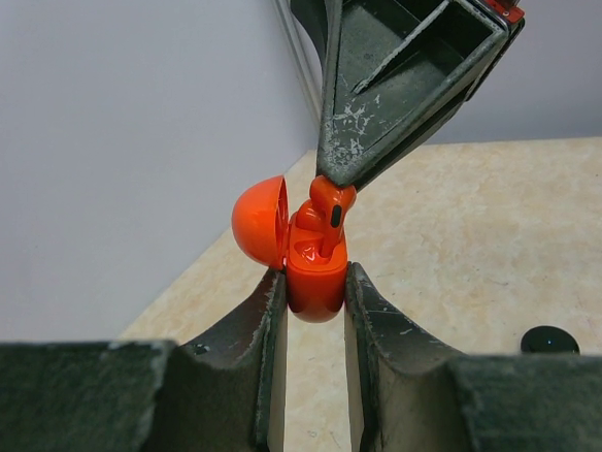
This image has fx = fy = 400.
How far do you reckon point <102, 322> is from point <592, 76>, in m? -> 0.888
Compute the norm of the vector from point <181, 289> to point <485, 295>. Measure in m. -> 0.476
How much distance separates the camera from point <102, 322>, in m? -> 0.635
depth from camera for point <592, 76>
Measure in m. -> 0.643
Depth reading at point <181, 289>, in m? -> 0.691
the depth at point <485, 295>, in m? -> 0.461
